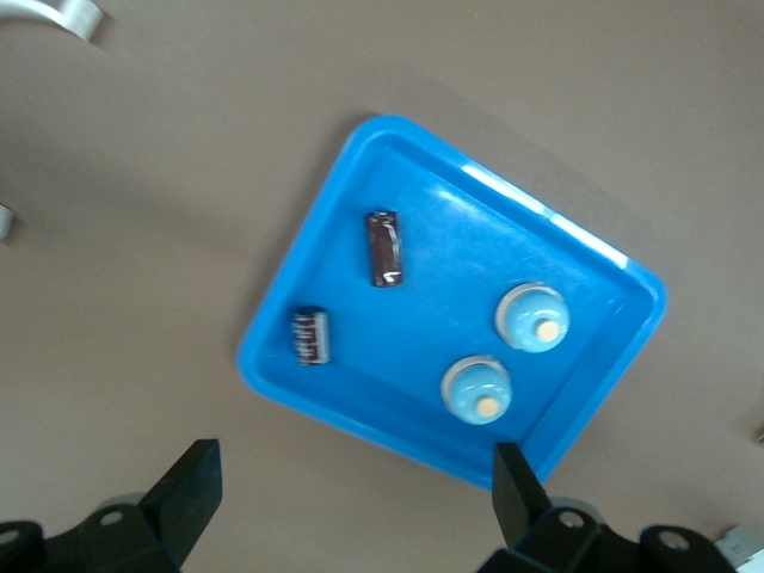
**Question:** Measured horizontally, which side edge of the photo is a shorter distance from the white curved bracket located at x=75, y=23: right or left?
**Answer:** Left.

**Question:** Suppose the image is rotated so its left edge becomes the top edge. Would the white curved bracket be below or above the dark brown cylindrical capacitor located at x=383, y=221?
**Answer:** Above.

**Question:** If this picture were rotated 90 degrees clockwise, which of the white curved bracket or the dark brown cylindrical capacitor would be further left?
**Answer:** The dark brown cylindrical capacitor.

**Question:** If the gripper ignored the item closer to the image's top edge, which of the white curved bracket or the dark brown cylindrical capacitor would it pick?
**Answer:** The dark brown cylindrical capacitor.

